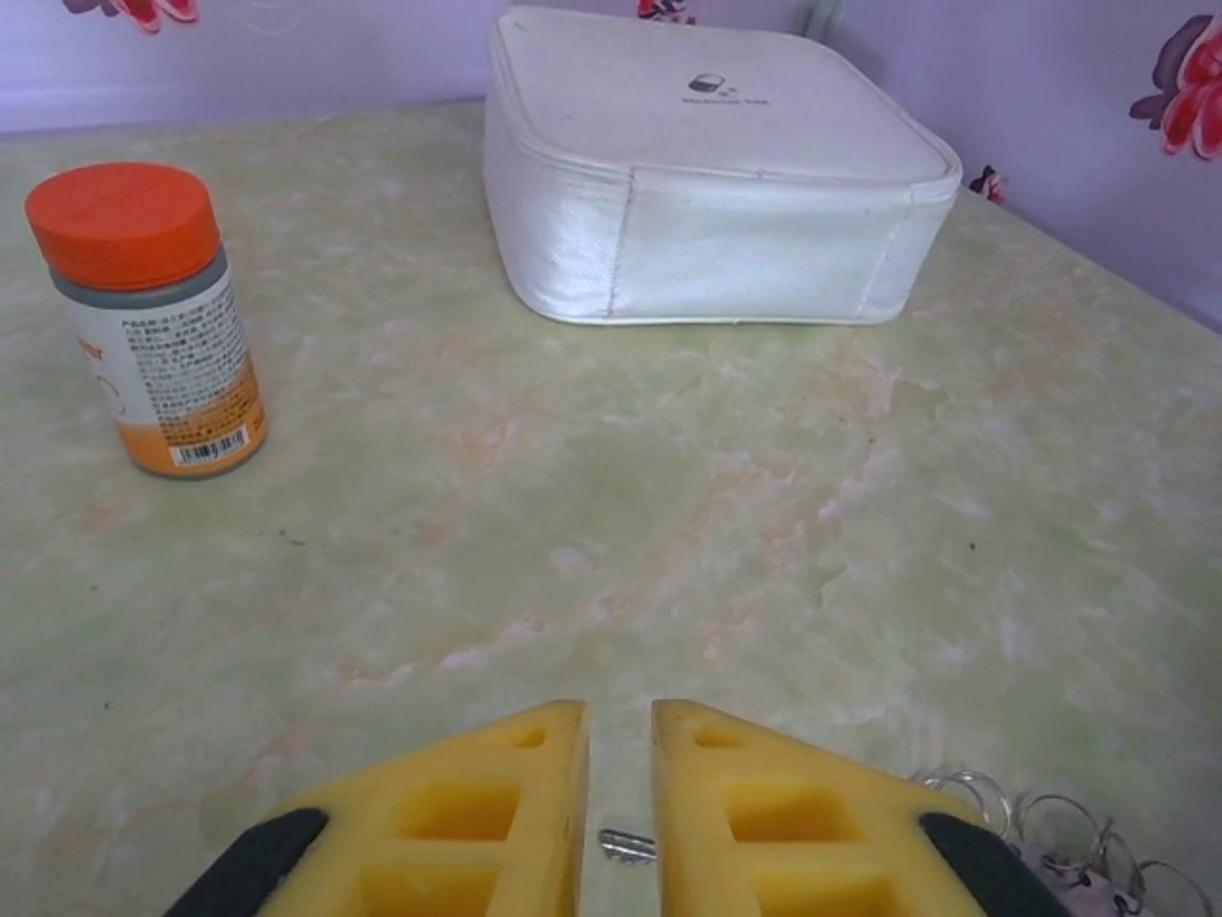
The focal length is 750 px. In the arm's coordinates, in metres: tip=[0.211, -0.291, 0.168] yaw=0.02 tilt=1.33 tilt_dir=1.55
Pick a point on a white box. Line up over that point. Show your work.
White box: at (680, 172)
Going straight down, the gripper lands: below the image
Error right in the image ≈ 0.036 m
Error up in the image ≈ 0.309 m
Image right, in the arm's axes = (cos(yaw), sin(yaw)) = (cos(0.02), sin(0.02)) = (1.000, 0.020)
Image up, in the arm's axes = (-sin(yaw), cos(yaw)) = (-0.020, 1.000)
Move = error right · image right + error up · image up = 0.036 · (1.000, 0.020) + 0.309 · (-0.020, 1.000) = (0.030, 0.310) m
New position = tip + move = (0.211, -0.291) + (0.030, 0.310) = (0.241, 0.019) m
Distance to move = √(0.030² + 0.310²) = 0.311 m
Lined up already (within 0.02 m)? 0.311 ≥ 0.02, so no
